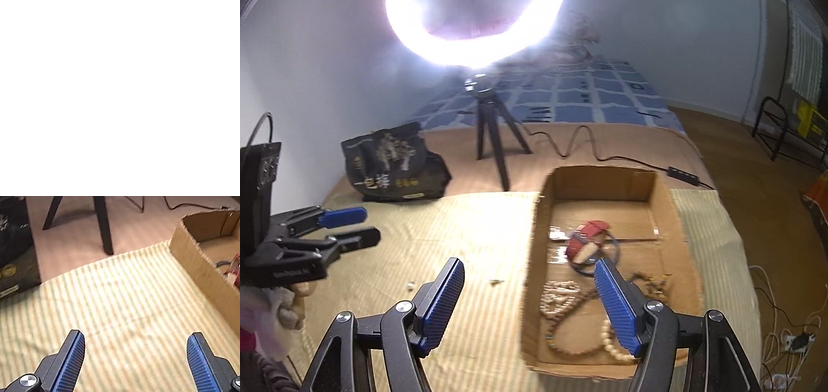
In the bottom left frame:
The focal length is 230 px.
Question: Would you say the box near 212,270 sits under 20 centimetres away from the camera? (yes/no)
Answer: No

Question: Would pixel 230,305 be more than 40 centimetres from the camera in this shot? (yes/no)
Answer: No

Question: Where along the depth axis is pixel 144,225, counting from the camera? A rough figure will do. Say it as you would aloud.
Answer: Forty-one centimetres

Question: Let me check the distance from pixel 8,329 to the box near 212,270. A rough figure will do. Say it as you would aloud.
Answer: Twenty-six centimetres

